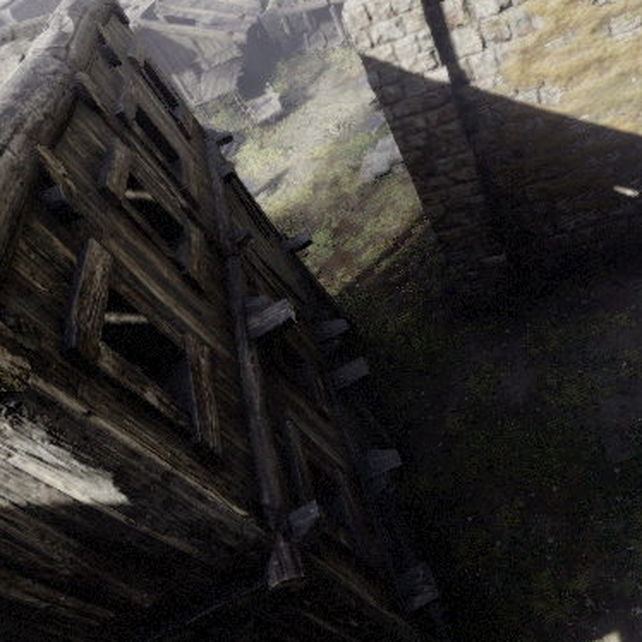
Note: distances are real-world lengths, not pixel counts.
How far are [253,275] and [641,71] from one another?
733 cm

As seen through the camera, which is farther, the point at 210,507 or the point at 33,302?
the point at 210,507

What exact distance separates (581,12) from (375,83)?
11.5ft

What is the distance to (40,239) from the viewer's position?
3984mm

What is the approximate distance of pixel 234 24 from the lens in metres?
35.4

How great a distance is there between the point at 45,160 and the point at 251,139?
26444 mm

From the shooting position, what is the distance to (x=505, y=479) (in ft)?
32.1

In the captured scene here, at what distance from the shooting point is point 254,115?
99.6ft

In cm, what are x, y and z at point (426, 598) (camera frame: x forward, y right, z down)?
(608, 123, 320)

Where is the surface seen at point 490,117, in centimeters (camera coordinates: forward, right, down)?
(1018, 320, -378)

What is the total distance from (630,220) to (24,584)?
11840 mm

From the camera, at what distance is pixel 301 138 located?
27012mm

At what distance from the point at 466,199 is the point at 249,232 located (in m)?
5.24

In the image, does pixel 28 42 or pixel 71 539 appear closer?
pixel 71 539

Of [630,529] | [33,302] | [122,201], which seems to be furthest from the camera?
[630,529]

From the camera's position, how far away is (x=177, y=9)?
1431 inches

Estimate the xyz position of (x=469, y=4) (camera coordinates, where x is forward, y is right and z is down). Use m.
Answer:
(8.94, 2.44, -5.10)

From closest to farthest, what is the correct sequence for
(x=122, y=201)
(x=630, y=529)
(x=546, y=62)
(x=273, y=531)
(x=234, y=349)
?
(x=273, y=531) → (x=122, y=201) → (x=234, y=349) → (x=630, y=529) → (x=546, y=62)

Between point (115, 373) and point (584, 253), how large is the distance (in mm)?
11092

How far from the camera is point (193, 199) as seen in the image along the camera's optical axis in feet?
25.4

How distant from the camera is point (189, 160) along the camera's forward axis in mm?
8667

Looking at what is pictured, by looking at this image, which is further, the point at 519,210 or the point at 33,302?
the point at 519,210

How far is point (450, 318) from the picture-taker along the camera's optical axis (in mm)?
14122
